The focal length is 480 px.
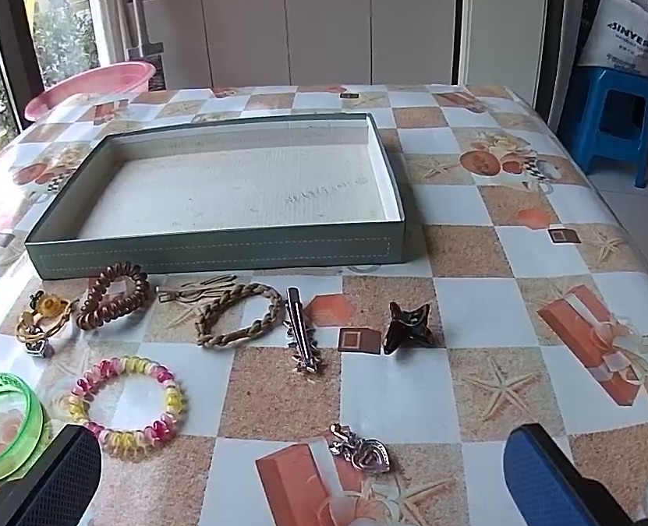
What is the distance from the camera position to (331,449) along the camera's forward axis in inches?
9.07

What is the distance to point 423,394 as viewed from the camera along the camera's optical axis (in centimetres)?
25.7

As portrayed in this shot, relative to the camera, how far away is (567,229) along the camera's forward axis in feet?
1.224

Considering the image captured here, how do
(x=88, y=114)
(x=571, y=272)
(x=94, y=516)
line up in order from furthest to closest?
(x=88, y=114)
(x=571, y=272)
(x=94, y=516)

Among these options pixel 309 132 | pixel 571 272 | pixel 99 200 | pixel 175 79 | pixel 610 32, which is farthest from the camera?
pixel 175 79

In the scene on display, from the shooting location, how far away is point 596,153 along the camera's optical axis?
1584 mm

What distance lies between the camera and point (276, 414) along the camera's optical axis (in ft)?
0.818

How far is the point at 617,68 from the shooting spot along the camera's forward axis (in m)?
1.373

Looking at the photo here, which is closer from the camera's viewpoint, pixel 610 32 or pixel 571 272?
pixel 571 272

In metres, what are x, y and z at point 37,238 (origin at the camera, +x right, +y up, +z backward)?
(-0.231, 0.023, -0.340)

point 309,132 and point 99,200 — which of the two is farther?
point 309,132

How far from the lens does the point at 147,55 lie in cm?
148.2

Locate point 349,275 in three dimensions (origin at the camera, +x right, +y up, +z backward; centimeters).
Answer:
(1.8, -0.9, -34.0)

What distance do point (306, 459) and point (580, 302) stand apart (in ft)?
0.722

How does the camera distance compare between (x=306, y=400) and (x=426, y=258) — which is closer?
(x=306, y=400)

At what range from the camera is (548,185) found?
0.429m

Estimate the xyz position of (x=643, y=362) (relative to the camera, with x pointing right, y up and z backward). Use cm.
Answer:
(21.0, -6.1, -25.7)

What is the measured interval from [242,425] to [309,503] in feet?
0.192

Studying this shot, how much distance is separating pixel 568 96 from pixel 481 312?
157.7 cm

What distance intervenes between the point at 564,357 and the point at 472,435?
88mm

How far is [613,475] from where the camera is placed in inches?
8.03

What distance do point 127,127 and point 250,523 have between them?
1.792 feet

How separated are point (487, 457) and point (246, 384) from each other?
140 mm
